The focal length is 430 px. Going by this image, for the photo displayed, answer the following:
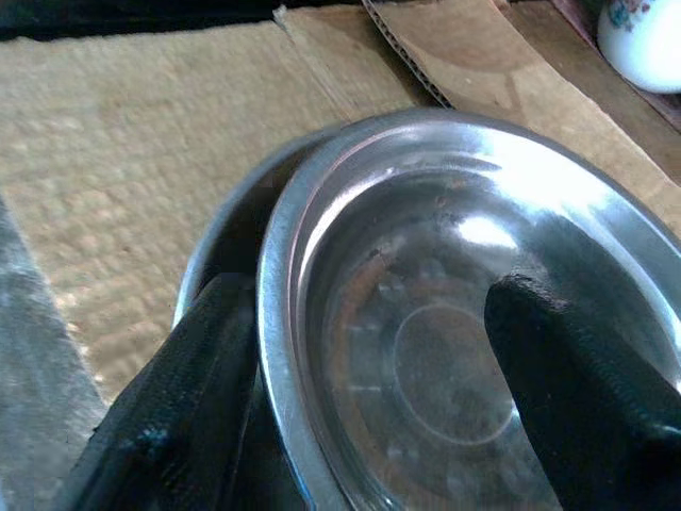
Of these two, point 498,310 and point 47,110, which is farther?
point 47,110

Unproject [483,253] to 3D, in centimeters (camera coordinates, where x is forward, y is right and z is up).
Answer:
(15.8, 5.2, -0.2)

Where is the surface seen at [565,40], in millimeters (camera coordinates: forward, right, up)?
(331, 172, 160)

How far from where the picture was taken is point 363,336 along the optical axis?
0.439ft

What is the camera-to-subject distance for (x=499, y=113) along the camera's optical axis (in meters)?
0.23

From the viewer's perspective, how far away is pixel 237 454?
0.256 feet

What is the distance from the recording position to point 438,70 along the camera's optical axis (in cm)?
23.0

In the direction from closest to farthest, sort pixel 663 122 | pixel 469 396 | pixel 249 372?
pixel 249 372 < pixel 469 396 < pixel 663 122

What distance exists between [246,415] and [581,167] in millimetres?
140

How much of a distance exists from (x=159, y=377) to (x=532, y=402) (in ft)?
0.22

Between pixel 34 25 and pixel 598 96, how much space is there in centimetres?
33.0

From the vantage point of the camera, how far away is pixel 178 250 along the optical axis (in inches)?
5.45

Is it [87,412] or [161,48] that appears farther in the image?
[161,48]

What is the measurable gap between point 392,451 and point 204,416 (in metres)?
0.07

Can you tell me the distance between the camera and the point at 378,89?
216mm

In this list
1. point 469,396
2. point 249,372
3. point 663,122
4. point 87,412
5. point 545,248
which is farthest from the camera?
point 663,122

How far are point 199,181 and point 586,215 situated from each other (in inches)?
5.49

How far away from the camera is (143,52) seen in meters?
0.17

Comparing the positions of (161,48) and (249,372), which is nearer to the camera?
(249,372)

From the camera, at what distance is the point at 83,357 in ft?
0.37

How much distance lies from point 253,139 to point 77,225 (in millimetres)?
72

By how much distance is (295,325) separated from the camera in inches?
3.60

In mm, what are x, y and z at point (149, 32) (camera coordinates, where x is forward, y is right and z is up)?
(181, -80, 91)
